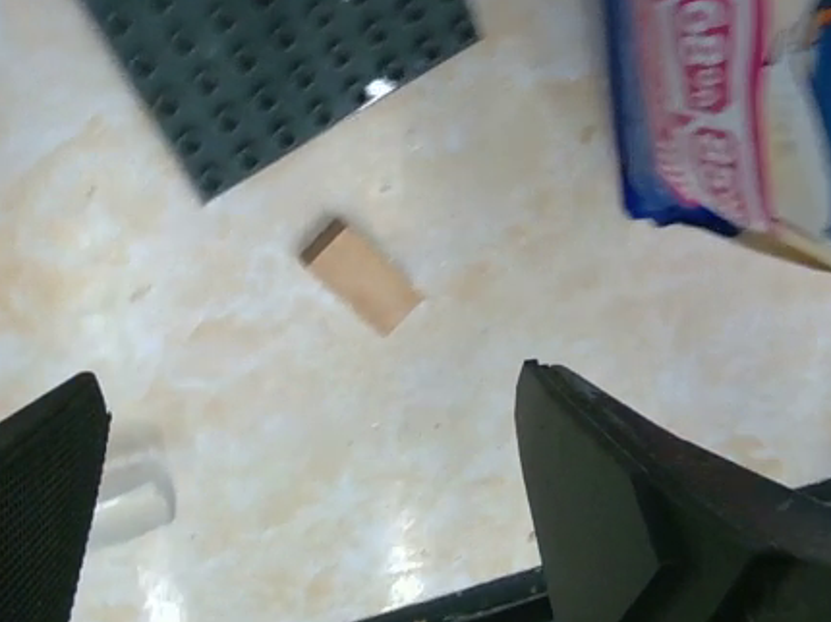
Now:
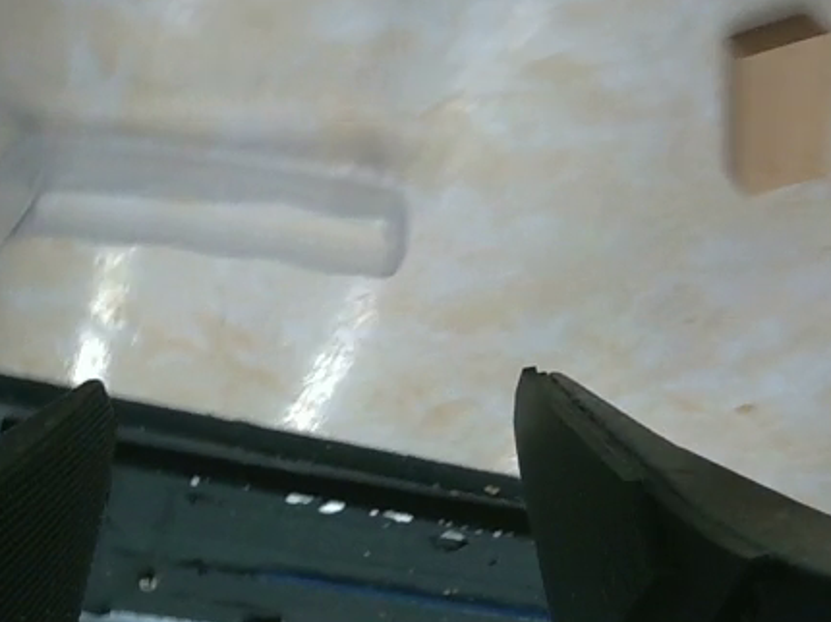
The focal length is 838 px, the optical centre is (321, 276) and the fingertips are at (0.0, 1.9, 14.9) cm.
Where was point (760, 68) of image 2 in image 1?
[326, 263]
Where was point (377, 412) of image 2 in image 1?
[270, 612]
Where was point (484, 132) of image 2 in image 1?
[191, 389]
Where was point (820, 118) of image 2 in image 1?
[389, 269]
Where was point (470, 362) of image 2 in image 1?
[307, 538]
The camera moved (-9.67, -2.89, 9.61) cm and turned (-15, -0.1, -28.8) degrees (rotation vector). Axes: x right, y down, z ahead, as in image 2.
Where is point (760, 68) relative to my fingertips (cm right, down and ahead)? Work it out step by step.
Match in image 1: (326, 263)
Lens distortion: small
Corrected for the turn = (326, 263) rotated by (15, 0.1, 28.8) degrees = (389, 52)
Parallax in x = 389 - 760 = -371 px
Pixels from centre = 389 - 321 = 68 px
Depth = (focal length × move right - pixels from centre × move ahead) / parallax = (838 × (-9.67) - 68 × 9.61) / (-371) = (-8103.46 - 653.48) / (-371) = -8756.94 / (-371) = 23.6 cm
Right of the camera = (x - centre x) × depth / focal length = (760 - 321) × 23.6 / 838 = 12.4 cm
Down from the camera = (y - centre y) × depth / focal length = (68 - 276) × 23.6 / 838 = -5.9 cm
Offset = (right, down, depth) - fingertips = (12.4, -5.9, 23.6) - (0.0, 1.9, 14.9) = (12.4, -7.8, 8.7) cm
Between the fingers? no
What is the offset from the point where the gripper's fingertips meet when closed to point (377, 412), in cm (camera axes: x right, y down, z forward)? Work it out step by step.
Match in image 1: (270, 612)
Lens distortion: small
Corrected for the turn = (270, 612) rotated by (15, 0.1, 28.8) degrees = (180, 325)
Parallax in x = 180 - 377 = -197 px
Pixels from centre = 180 - 321 = -141 px
Depth = (focal length × move right - pixels from centre × move ahead) / parallax = (838 × (-9.67) - (-141) × 9.61) / (-197) = (-8103.46 - (-1355.01)) / (-197) = -6748.45 / (-197) = 34.3 cm
Right of the camera = (x - centre x) × depth / focal length = (377 - 321) × 34.3 / 838 = 2.3 cm
Down from the camera = (y - centre y) × depth / focal length = (412 - 276) × 34.3 / 838 = 5.6 cm
Offset = (right, down, depth) - fingertips = (2.3, 5.6, 34.3) - (0.0, 1.9, 14.9) = (2.3, 3.7, 19.4) cm
Between the fingers? no
